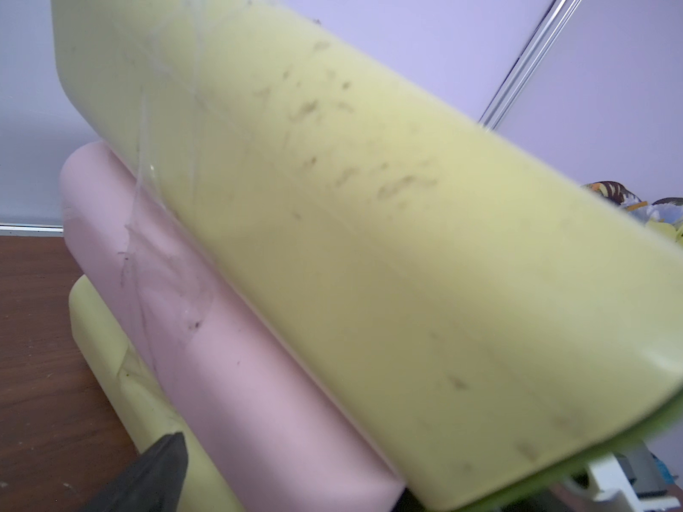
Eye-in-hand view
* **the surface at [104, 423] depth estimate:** 0.169 m
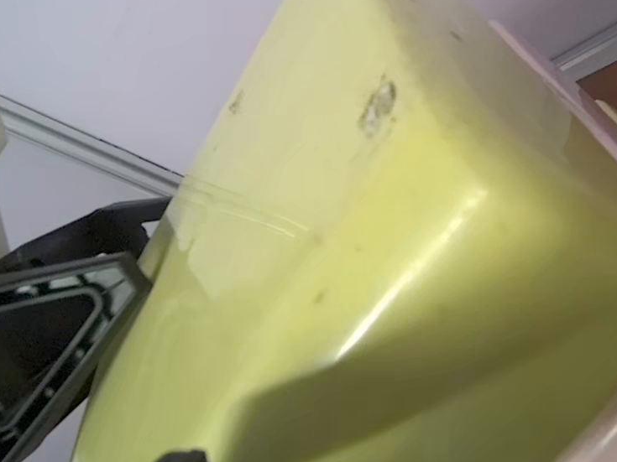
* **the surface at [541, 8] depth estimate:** 0.393 m
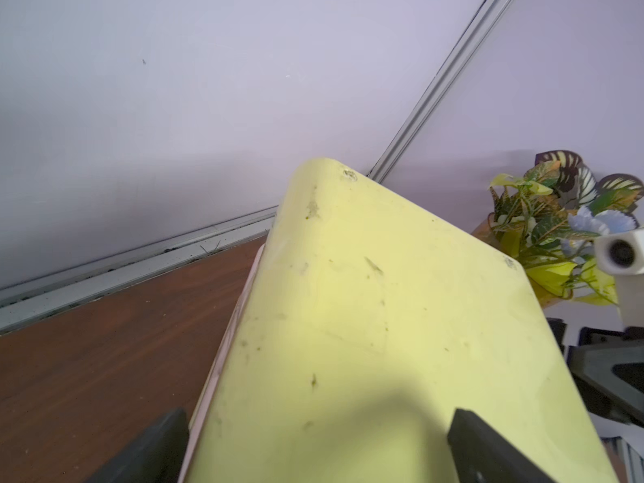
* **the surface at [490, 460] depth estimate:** 0.068 m
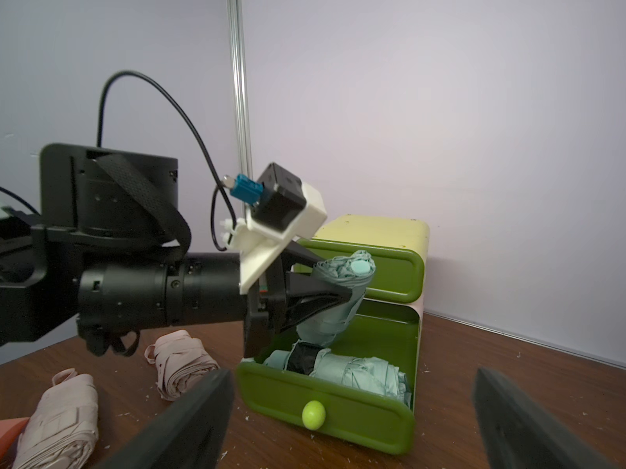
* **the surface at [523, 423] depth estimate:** 0.058 m
